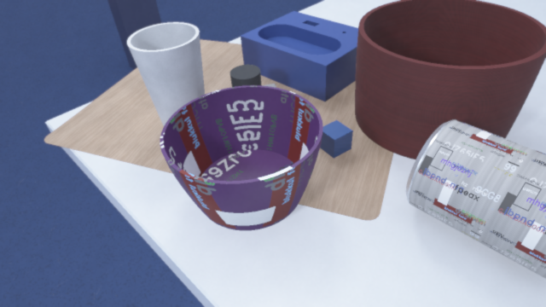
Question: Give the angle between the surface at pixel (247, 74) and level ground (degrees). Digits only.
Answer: 2

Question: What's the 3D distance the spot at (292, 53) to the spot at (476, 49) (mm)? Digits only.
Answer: 200

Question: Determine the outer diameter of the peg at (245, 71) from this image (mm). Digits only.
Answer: 32

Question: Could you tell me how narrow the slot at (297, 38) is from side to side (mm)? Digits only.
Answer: 53

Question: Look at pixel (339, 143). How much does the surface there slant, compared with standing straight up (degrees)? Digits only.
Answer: 0

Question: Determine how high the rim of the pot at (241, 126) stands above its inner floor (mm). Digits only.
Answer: 62

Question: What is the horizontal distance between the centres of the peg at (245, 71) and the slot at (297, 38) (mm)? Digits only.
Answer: 110

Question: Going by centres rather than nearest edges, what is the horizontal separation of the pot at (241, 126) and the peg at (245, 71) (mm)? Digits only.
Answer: 120

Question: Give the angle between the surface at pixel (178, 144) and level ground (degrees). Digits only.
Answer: 78

